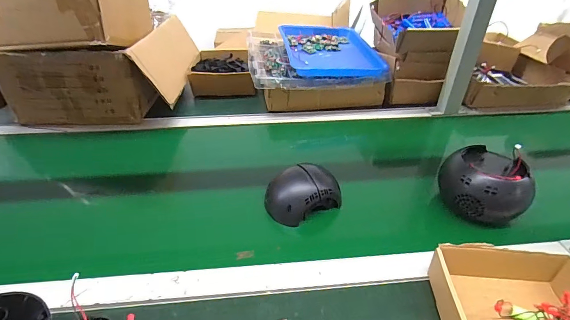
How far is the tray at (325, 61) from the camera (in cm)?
90.9
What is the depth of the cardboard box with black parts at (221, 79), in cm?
95.7
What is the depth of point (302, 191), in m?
0.493
